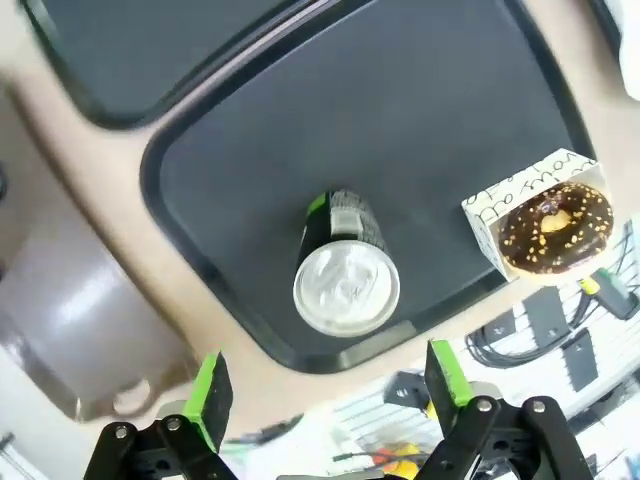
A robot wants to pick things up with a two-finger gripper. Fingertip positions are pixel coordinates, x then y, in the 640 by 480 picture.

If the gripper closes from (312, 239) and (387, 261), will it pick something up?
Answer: No

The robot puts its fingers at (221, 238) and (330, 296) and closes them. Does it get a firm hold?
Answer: No

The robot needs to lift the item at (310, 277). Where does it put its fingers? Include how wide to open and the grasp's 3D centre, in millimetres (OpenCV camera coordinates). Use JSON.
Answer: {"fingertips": [[278, 270], [409, 259]], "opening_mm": 74, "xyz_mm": [14, 11, 201]}

